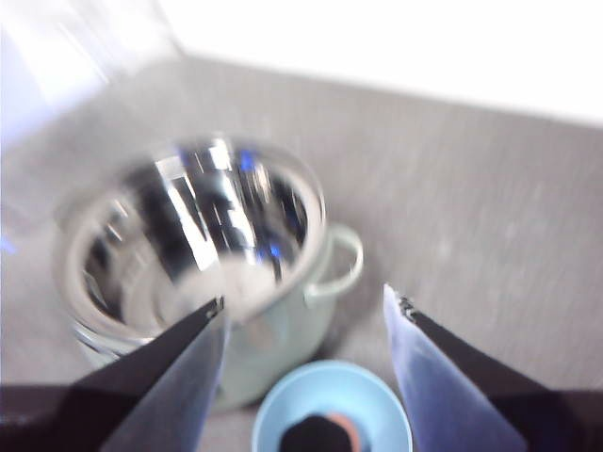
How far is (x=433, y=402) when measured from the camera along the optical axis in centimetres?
9.7

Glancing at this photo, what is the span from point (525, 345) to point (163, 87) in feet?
2.54

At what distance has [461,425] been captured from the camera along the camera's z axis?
86mm

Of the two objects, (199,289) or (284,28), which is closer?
(199,289)

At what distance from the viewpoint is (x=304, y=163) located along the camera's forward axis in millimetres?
654

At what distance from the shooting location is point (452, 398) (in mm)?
88

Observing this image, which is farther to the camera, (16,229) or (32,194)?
(32,194)

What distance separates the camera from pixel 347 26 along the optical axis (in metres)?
0.75

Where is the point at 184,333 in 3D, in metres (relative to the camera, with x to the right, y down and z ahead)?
(-0.029, 0.026, 0.100)

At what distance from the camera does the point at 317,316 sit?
37.6 cm

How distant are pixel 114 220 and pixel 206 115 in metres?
0.40

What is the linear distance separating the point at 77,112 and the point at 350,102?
518 mm

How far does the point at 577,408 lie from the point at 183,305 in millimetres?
449

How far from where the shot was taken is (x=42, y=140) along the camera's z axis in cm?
75.8

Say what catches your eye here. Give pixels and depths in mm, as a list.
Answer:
- egg (348, 432): 358 mm

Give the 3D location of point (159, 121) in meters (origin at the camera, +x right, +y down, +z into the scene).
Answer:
(-0.270, -0.188, 0.772)

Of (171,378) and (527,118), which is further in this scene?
(527,118)

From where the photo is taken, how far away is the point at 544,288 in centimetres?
46.1
